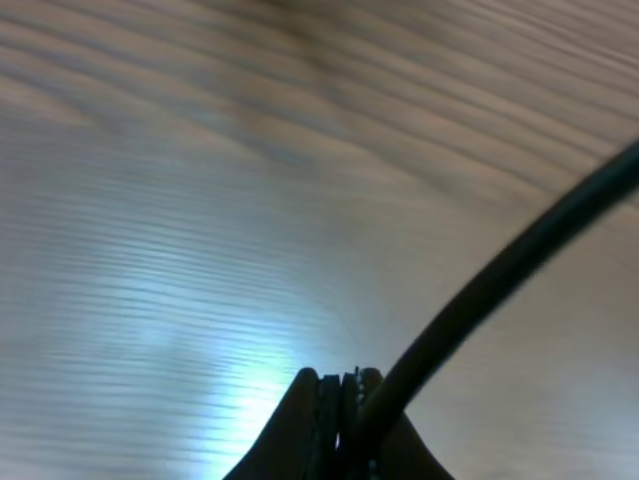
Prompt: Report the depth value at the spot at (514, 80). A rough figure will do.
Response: It's about 9in away.

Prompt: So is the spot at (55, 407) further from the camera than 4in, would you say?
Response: yep

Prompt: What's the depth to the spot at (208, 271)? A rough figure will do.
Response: Approximately 9in.

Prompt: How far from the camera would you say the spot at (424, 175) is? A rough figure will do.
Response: Somewhere near 9in.

